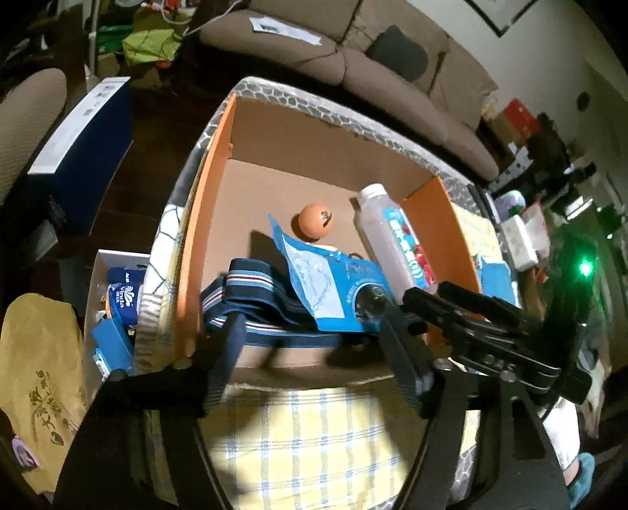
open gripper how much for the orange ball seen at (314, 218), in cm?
Around 3.6 centimetres

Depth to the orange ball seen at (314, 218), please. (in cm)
Around 24.5 centimetres

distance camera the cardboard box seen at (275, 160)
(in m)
Around 0.280 metres

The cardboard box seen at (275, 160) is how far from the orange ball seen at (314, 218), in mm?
Around 99 millimetres

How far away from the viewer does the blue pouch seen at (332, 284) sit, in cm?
Around 21.7 centimetres

